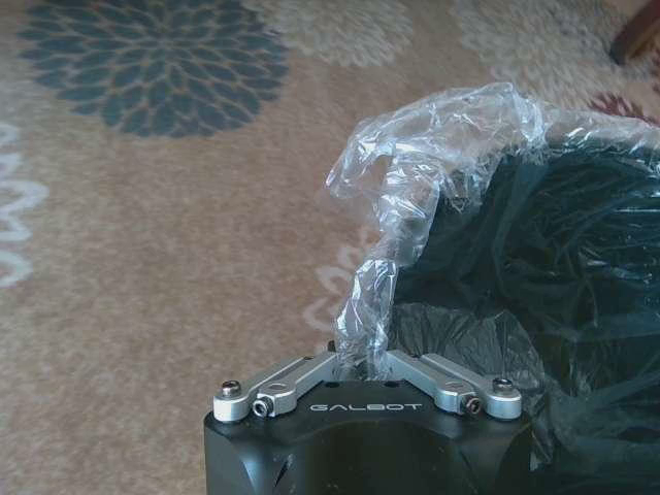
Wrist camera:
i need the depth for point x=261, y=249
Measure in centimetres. 50.6cm.
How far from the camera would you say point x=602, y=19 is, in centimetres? 106.1cm.
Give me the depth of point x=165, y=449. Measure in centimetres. 38.5cm.
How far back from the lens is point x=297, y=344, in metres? 0.464m.
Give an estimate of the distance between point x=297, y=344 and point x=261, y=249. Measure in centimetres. 12.7cm.
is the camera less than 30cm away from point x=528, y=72 Nope.
